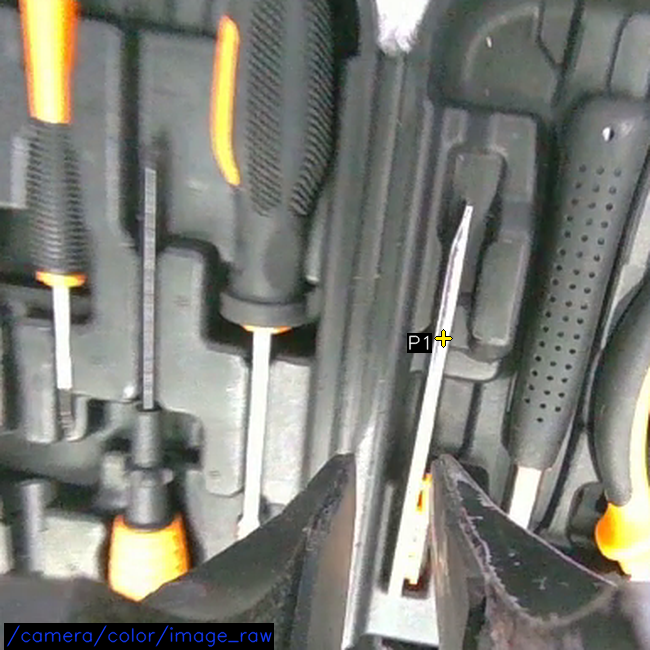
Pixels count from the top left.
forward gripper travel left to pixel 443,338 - 0.047 metres
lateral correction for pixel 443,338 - right
